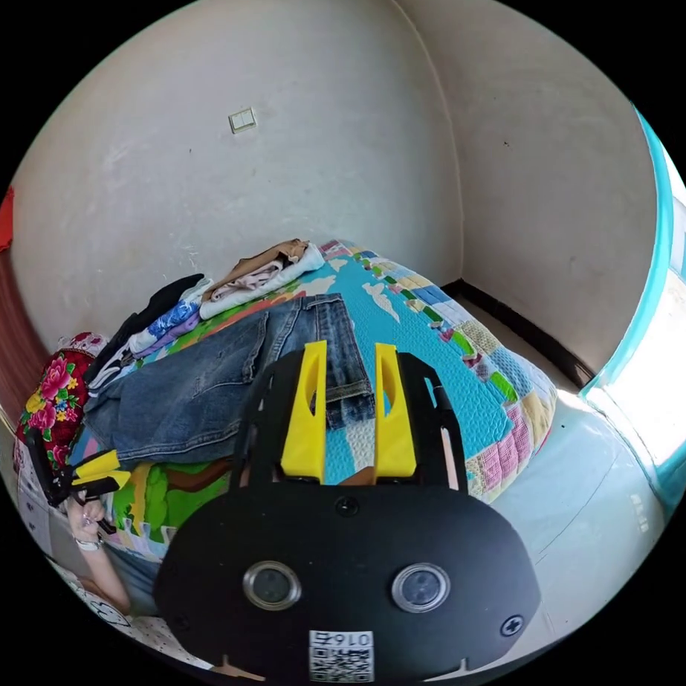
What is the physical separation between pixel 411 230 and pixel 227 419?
4.045ft

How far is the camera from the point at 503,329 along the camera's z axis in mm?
1116

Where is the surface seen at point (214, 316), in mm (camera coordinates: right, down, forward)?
(-462, -96, 665)

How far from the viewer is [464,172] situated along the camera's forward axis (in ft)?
2.788

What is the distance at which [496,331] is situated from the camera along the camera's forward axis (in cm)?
111.9

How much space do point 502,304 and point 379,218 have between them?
3.088ft

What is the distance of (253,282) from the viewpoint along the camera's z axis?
0.602 metres

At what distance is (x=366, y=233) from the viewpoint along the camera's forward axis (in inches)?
39.50

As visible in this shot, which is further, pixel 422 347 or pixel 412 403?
pixel 422 347

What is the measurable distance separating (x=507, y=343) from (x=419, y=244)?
2.654 feet

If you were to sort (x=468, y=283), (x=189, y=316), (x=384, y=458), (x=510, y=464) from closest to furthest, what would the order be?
(x=384, y=458) → (x=510, y=464) → (x=189, y=316) → (x=468, y=283)

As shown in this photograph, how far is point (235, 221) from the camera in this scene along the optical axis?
786mm

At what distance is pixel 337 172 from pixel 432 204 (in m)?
0.578

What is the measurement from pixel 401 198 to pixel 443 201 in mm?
298

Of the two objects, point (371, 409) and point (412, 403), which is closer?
point (412, 403)

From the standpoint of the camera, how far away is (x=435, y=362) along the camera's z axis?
0.257 meters

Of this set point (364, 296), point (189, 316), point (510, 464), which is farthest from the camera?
point (189, 316)

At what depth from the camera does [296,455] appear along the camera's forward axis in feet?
0.204

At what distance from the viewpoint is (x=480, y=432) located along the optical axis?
7.02 inches

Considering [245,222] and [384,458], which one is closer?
[384,458]

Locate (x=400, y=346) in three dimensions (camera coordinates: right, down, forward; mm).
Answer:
(84, 5, 294)

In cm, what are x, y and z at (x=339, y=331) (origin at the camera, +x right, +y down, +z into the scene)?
(-0.5, -1.7, 29.5)

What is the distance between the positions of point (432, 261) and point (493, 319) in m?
0.582
